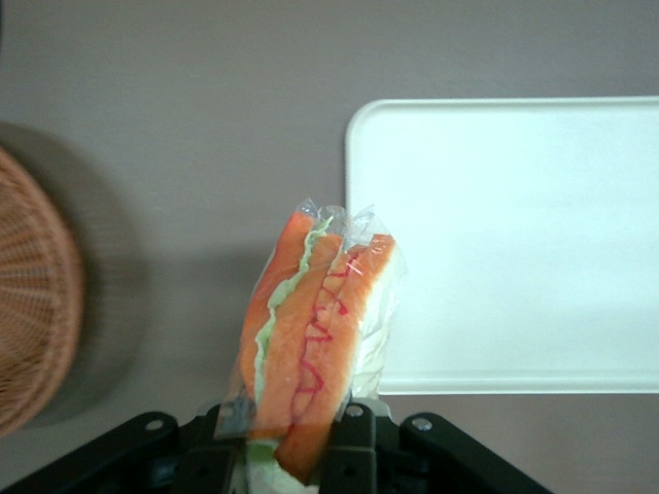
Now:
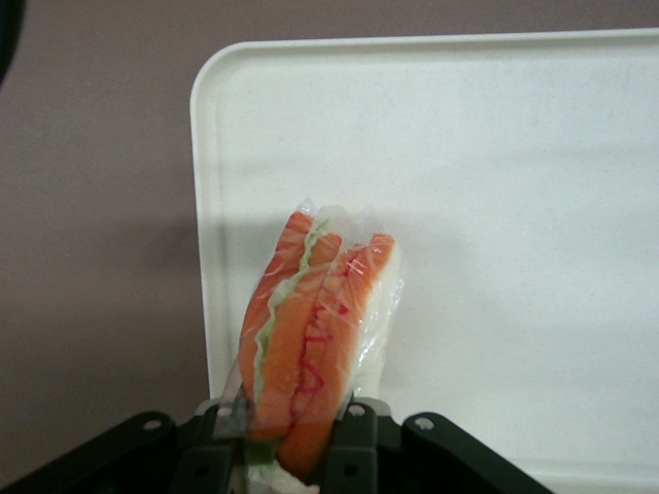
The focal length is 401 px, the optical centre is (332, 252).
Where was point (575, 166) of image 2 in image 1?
[582, 175]
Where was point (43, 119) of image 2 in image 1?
[233, 144]
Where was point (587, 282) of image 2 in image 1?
[591, 248]
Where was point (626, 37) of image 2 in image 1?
[610, 98]
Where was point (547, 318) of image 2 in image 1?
[567, 272]
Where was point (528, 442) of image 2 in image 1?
[556, 357]
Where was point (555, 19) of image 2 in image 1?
[569, 86]
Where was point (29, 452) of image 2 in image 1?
[199, 385]
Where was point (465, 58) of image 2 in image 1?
[516, 108]
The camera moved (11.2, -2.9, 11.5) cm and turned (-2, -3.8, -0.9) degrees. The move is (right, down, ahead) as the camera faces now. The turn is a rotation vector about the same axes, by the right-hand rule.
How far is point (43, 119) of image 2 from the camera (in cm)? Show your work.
In image 1: (233, 144)
Lens distortion: small
Corrected for the turn = (233, 144) rotated by (2, 3.8, 0.9) degrees = (262, 129)
Disparity in x = 262 − 43 = 219 px
Pixels from centre = 262 − 332 = -70 px
Depth = (focal length × move right − pixels from centre × move ahead) ÷ disparity = (401 × 11.2 − (-70) × 11.5) ÷ 219 = (4491.2 − (-805)) ÷ 219 = 5296.2 ÷ 219 = 24.2 cm
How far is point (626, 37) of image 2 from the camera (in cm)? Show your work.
In image 1: (610, 98)
Lens distortion: small
Corrected for the turn = (610, 98) rotated by (2, 3.8, 0.9) degrees = (659, 78)
Disparity in y = 78 − 37 = 41 px
Pixels from centre = 78 − 252 = -174 px
Depth = (focal length × move down − pixels from centre × move ahead) ÷ disparity = (401 × (-2.9) − (-174) × 11.5) ÷ 41 = (-1162.9 − (-2001)) ÷ 41 = 838.1 ÷ 41 = 20.4 cm
